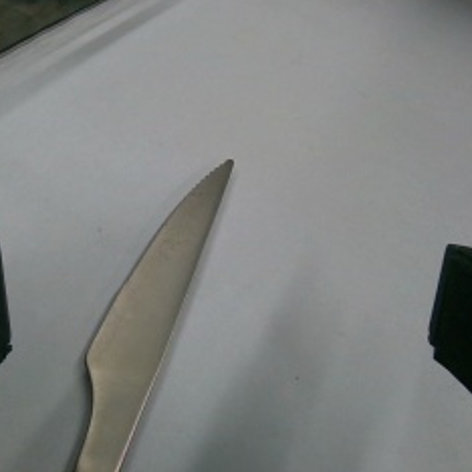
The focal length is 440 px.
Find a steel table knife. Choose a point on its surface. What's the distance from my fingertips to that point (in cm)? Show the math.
Where the fingertips would meet: pixel (219, 255), depth ~ 11.2 cm
Steel table knife: pixel (156, 299), depth ~ 13.7 cm
Forward = object depth - fingertip depth = 13.7 - 11.2 = 2.5 cm
Right of the fingertips ~ -1.7 cm
Down from the fingertips ~ 1.5 cm
Distance = sqrt(forward**2 + right**2 + down**2) = sqrt(2.5**2 + (-1.7)**2 + 1.5**2) = 3.4 cm
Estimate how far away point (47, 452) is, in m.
0.11
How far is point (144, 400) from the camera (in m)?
0.12
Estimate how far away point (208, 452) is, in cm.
11.4
